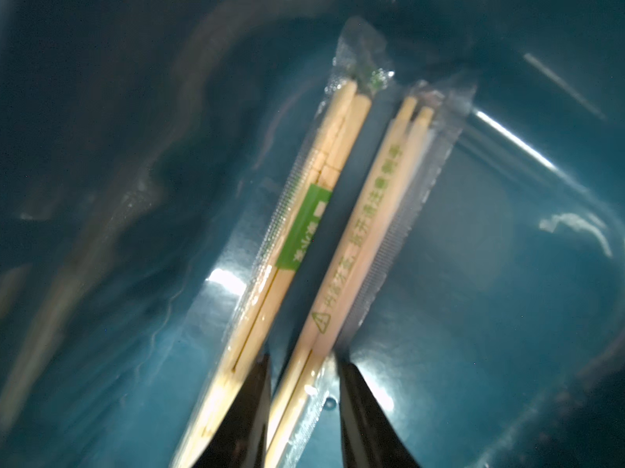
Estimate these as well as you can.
Estimate the distance that separates the point at (463, 185) and the point at (415, 21). Answer in m. Answer: 0.046 metres
Estimate the distance that separates the point at (238, 395) and the point at (591, 402). Answer in m. Answer: 0.128 metres
Estimate the distance that separates the point at (377, 304) and the point at (499, 445). Answer in m. Answer: 0.076 metres
